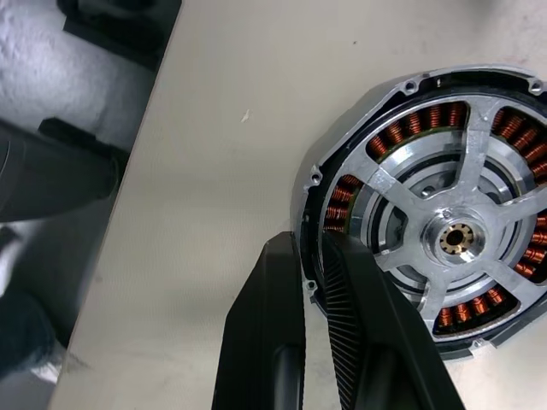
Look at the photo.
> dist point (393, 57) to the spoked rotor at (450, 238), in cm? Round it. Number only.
7
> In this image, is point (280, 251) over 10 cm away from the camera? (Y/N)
N.
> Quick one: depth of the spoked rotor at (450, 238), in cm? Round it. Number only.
11
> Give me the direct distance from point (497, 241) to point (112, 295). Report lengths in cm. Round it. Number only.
13
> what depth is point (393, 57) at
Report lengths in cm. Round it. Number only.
12
